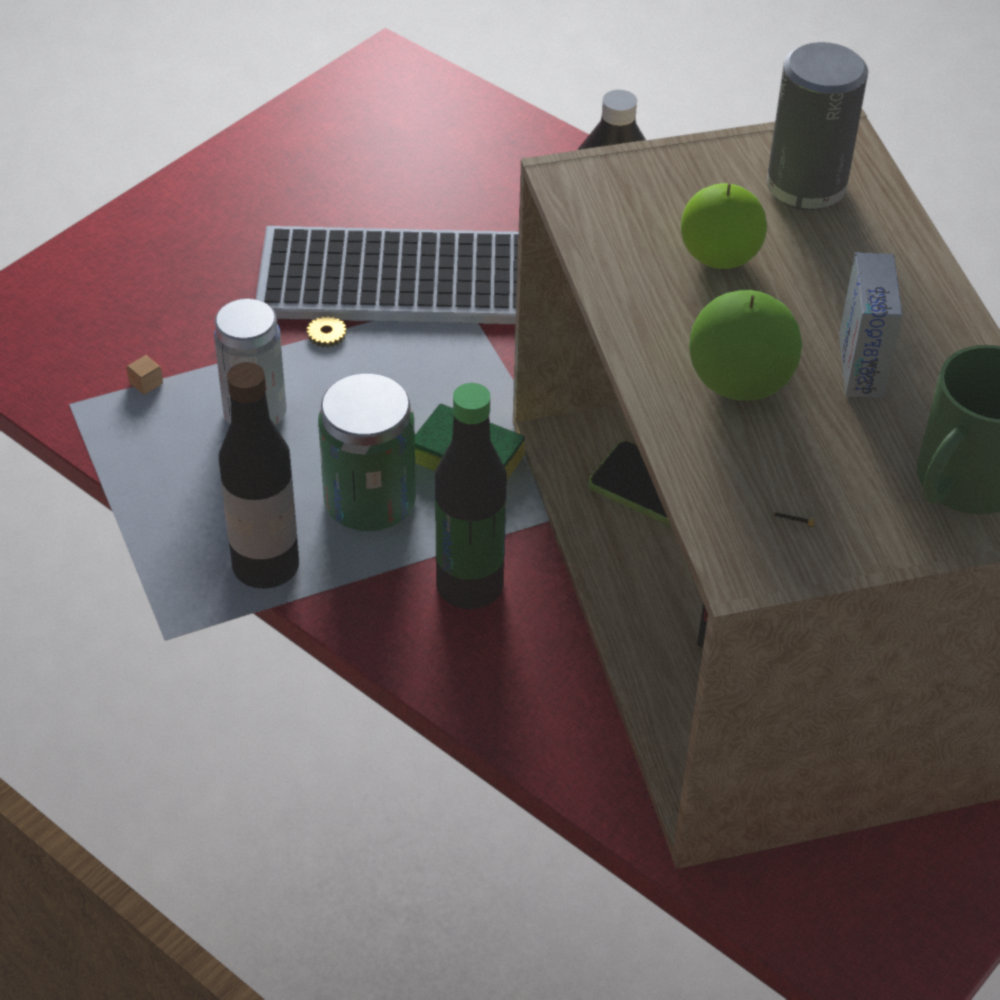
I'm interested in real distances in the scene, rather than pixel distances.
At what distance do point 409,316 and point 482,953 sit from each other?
2.775ft

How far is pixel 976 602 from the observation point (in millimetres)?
1390

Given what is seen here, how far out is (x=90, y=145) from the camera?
3.443 m

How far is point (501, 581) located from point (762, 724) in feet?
1.189

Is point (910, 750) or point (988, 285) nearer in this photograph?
point (910, 750)

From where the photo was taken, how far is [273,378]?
182.6cm

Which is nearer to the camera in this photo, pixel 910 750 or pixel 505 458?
pixel 910 750

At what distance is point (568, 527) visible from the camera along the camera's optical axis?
1781 mm

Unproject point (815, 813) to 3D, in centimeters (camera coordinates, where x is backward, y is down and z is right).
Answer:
(-154.7, 24.4, 24.6)

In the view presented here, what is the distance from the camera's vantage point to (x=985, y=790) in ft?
5.210

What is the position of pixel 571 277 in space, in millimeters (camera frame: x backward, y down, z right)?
(-1555, -174, 56)

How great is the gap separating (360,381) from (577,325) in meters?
0.208

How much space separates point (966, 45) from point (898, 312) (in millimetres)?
2464

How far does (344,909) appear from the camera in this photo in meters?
2.431

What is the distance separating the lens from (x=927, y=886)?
5.081 ft

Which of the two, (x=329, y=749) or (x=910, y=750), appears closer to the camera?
(x=910, y=750)

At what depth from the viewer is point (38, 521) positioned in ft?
9.355

